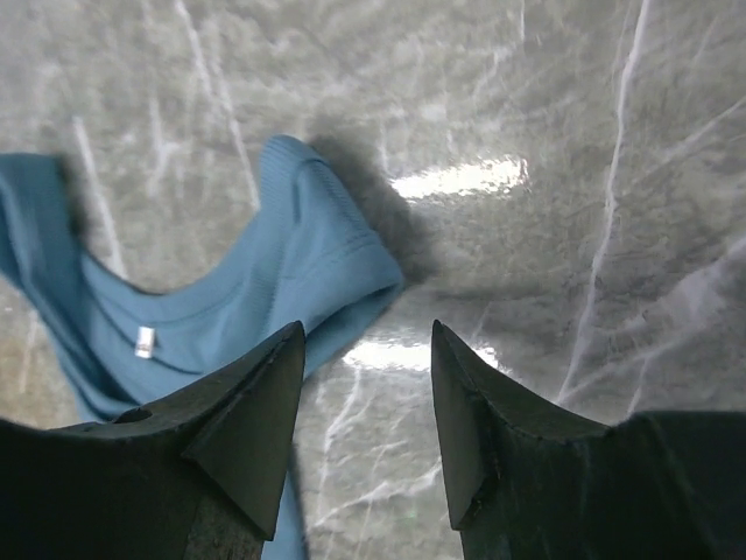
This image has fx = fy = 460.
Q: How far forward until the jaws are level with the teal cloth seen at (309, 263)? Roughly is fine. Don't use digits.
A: three centimetres
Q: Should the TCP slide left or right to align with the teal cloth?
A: left
